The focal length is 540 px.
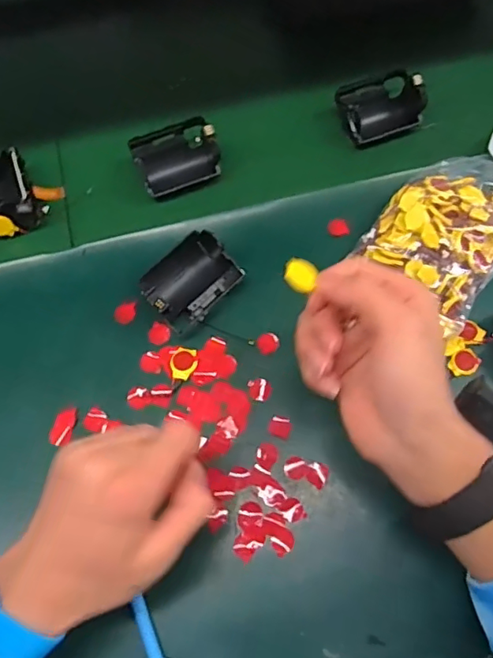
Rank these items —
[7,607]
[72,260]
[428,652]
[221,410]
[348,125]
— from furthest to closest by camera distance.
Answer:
[348,125] → [72,260] → [221,410] → [428,652] → [7,607]

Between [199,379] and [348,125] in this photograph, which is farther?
[348,125]

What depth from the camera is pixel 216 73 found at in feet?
2.13

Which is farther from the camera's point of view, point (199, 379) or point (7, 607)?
point (199, 379)

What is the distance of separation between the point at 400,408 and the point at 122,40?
1.863ft

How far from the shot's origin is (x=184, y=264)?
1.399 ft

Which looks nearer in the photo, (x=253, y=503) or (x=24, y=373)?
(x=253, y=503)

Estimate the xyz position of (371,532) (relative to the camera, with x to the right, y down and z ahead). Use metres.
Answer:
(0.084, 0.137, 0.354)

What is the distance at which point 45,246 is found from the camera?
0.47 meters

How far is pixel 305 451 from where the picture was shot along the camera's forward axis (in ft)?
1.24

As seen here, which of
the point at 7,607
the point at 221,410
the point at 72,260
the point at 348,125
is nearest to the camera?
the point at 7,607

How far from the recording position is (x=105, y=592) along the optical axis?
0.27 meters

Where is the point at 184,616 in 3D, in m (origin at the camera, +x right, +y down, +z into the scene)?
(-0.040, 0.185, 0.342)

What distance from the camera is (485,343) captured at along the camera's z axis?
0.40m

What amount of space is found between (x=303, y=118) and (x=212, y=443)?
319 mm

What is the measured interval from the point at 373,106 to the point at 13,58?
0.42m

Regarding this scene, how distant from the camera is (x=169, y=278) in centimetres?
42.1

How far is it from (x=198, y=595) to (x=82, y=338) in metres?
0.20

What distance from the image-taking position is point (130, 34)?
642mm

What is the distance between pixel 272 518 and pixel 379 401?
12.7 cm

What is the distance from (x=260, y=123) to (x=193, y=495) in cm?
36.3

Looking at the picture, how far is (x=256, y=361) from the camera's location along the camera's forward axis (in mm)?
407

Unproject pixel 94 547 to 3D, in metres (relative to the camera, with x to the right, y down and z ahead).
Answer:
(-0.074, 0.107, 0.263)
